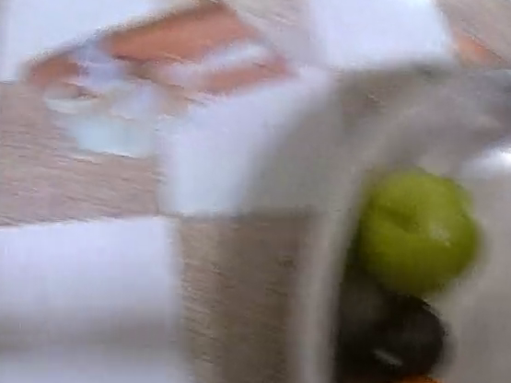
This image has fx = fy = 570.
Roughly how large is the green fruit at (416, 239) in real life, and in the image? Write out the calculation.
True size ~ 3.6 cm
Edge pixels: (399, 292), (438, 175)
Size in pixels = sqrt((438 - 399)**2 + (292 - 175)**2) = 123 px
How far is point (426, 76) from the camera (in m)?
0.219
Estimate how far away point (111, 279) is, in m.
0.182
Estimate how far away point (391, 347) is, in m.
0.162
